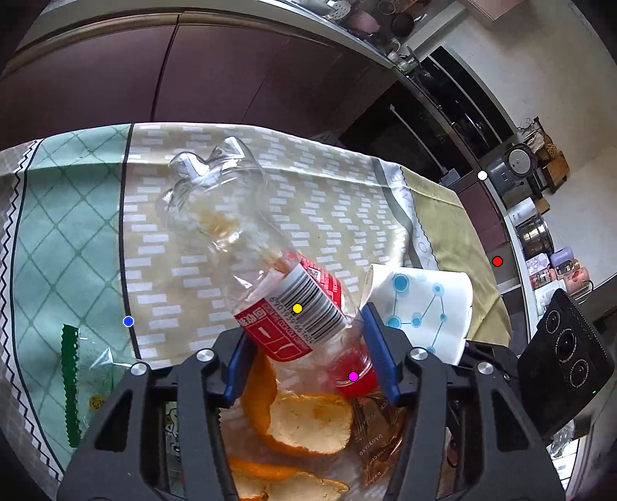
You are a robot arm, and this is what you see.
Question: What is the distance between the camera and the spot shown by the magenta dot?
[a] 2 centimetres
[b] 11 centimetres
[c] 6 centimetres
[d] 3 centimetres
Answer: b

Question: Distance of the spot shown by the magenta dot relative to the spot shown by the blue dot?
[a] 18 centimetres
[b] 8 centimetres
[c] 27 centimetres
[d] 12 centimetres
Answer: d

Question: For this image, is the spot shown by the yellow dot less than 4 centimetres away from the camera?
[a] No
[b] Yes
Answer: a

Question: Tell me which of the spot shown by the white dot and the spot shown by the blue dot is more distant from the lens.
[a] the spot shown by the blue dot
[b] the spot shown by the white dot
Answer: b

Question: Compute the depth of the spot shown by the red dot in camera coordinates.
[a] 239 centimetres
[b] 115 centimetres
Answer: b

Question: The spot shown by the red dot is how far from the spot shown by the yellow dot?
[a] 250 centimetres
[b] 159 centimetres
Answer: b

